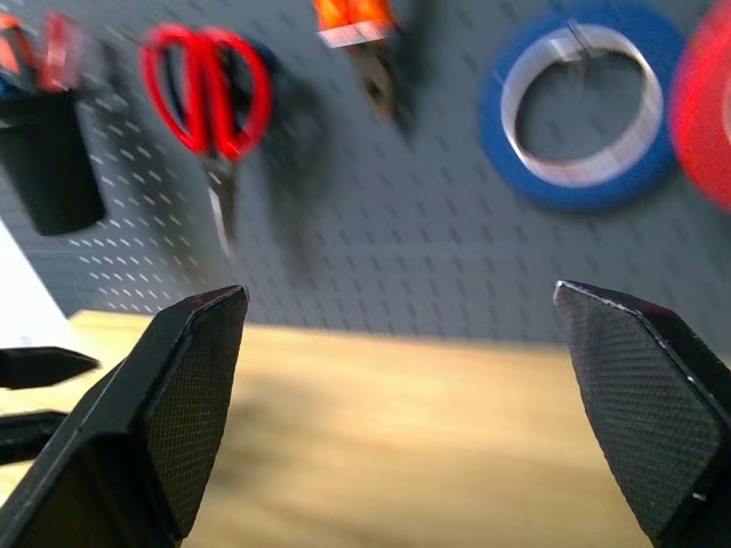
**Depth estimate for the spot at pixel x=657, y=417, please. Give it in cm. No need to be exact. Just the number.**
7

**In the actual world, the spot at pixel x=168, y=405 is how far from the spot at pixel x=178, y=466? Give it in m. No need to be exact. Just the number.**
0.01

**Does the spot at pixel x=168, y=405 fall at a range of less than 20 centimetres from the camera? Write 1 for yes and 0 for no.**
1

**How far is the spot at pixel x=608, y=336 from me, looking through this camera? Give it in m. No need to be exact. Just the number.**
0.08

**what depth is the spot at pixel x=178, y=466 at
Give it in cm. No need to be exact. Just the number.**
7

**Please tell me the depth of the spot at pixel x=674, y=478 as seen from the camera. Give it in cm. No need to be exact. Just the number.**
7

